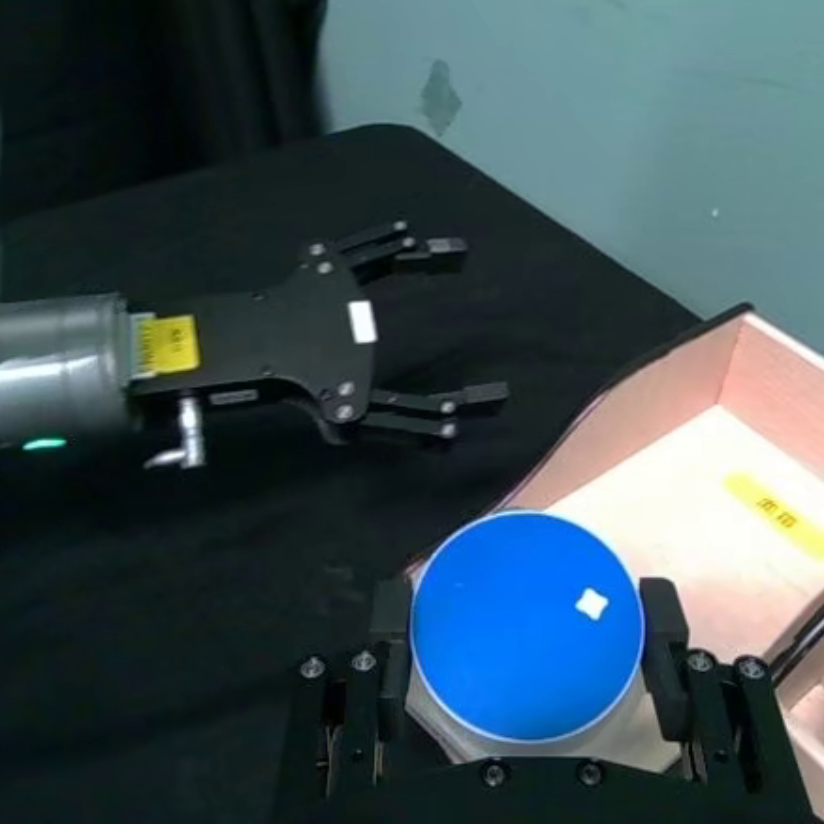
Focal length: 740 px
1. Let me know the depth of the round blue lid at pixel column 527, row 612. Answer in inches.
approximately 5.9 inches
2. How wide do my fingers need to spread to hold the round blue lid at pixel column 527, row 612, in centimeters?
approximately 4.6 centimeters
